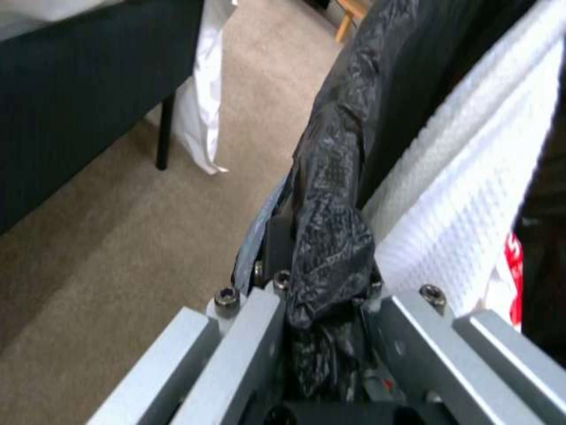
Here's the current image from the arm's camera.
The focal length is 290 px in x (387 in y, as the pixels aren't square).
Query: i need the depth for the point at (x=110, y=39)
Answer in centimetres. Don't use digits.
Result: thirty-four centimetres
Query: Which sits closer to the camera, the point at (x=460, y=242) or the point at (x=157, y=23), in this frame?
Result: the point at (x=460, y=242)
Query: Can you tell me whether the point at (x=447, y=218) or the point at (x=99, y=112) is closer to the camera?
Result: the point at (x=447, y=218)
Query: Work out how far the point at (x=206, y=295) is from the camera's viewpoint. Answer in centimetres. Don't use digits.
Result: fifty-eight centimetres
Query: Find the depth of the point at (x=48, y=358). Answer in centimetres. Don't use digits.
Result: forty-three centimetres
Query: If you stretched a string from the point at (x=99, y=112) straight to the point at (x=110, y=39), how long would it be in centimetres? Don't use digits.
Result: seven centimetres
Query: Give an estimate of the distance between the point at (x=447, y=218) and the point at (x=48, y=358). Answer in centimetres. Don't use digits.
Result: fifty-four centimetres
